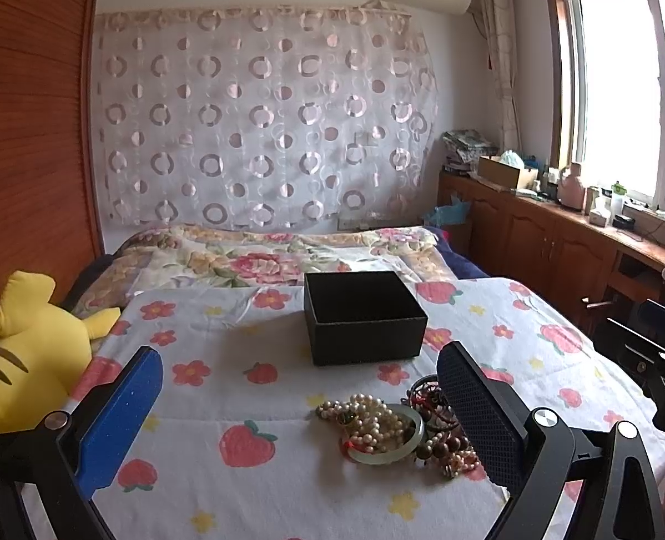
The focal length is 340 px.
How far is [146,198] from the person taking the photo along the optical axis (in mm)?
1967

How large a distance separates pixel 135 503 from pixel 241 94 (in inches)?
84.27

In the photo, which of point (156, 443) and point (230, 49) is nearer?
point (156, 443)

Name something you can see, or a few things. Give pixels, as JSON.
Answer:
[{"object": "smooth jade-like bangle", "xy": [390, 454]}]

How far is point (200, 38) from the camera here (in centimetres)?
164.2

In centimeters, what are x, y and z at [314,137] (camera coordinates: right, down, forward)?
(-10.6, -84.9, 207.6)

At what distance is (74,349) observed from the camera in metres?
0.524

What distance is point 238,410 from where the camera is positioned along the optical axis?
0.300m

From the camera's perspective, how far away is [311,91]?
6.384 ft

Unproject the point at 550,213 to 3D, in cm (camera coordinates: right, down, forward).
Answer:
(107.1, -25.6, 140.5)

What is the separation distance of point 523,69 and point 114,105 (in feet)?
8.959

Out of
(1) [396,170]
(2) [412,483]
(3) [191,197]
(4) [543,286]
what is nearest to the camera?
(2) [412,483]

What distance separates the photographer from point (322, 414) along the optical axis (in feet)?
0.984

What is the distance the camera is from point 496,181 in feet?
5.979

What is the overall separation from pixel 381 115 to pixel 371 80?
0.247 m

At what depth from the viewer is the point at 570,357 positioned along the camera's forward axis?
0.379m

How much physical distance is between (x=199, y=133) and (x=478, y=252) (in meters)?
1.892

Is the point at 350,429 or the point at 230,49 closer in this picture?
the point at 350,429
